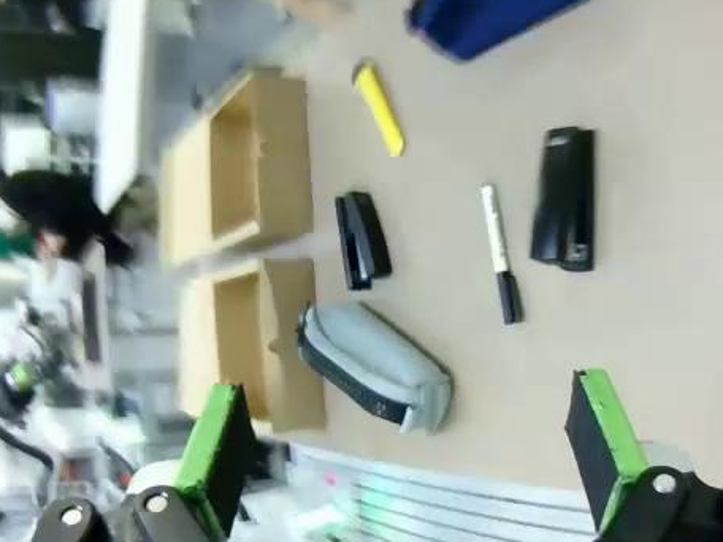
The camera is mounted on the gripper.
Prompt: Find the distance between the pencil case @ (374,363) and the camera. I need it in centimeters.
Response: 61.1

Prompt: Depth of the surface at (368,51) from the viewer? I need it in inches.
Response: 28.4

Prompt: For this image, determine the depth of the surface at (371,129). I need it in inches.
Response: 28.0

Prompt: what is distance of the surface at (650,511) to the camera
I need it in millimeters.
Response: 84

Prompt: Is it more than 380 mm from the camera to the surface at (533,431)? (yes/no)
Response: Yes.

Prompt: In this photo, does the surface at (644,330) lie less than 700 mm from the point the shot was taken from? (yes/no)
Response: Yes.

